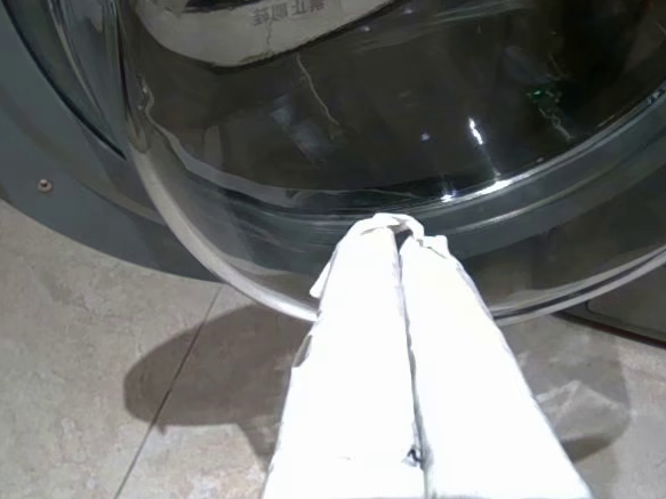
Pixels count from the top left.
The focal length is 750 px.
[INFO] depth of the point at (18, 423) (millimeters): 860
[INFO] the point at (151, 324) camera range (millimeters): 932
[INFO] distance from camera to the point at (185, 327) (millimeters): 928
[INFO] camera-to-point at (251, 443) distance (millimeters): 839
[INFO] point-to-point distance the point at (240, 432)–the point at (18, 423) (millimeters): 262
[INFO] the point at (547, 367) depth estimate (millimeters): 886
